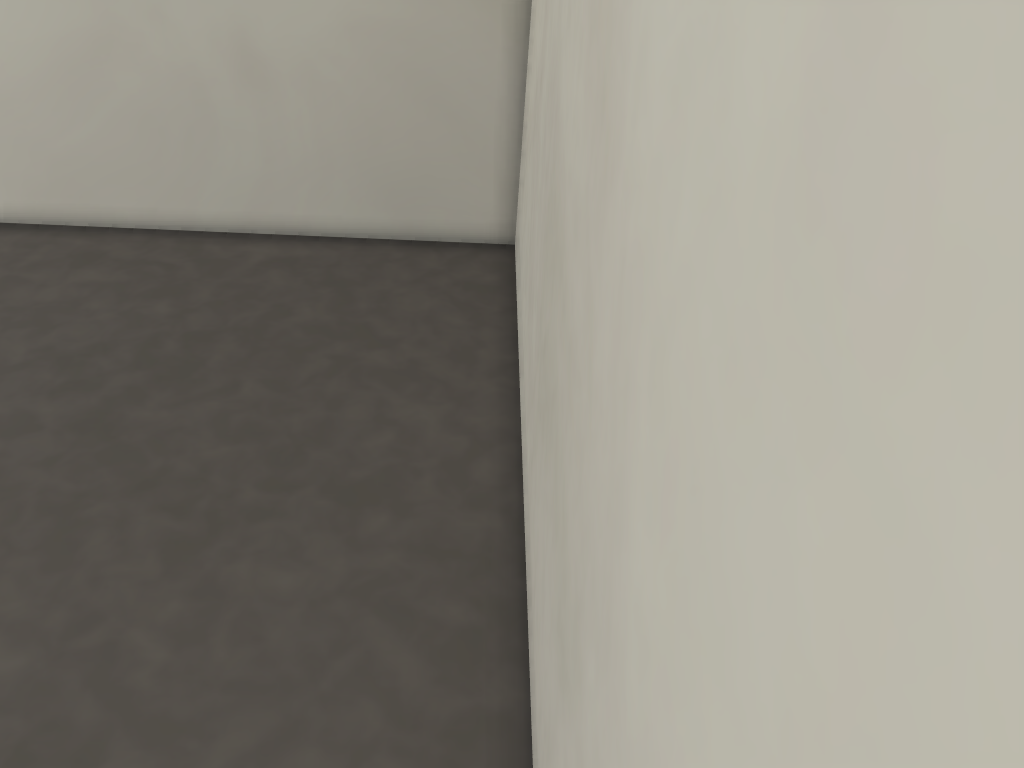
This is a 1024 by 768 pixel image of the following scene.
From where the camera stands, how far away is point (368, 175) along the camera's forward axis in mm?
1397

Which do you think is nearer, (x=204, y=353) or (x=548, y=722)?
(x=548, y=722)

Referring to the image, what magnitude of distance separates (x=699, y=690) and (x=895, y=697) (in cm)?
12.1

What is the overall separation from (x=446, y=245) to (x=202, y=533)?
0.676 metres

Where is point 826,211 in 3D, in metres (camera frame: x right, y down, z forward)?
(0.062, -0.034, 0.175)

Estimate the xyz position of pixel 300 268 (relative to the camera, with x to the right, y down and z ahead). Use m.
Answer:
(-0.334, -0.182, 1.391)

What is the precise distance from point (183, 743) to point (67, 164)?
974 mm

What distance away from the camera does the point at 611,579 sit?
1.348 ft

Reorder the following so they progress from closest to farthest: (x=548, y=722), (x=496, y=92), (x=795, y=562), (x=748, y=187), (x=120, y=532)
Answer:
(x=795, y=562), (x=748, y=187), (x=548, y=722), (x=120, y=532), (x=496, y=92)

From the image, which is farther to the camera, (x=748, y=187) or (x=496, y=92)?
(x=496, y=92)

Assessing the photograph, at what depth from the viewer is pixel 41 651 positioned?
85.2 cm

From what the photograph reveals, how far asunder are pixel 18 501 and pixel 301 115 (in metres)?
0.679

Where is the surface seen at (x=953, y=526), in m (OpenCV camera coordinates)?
(0.063, 0.020, 0.126)

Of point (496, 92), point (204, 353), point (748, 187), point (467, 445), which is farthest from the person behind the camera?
point (496, 92)

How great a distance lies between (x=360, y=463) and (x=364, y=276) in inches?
16.29

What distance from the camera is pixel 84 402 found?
3.692ft

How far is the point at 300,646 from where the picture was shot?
0.873 metres

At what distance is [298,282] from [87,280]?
1.028 feet

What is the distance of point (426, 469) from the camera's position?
1.070 metres

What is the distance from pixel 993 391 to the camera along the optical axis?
0.385 feet

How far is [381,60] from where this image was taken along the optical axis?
1.281m

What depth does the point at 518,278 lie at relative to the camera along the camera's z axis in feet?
4.361

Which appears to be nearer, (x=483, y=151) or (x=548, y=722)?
(x=548, y=722)
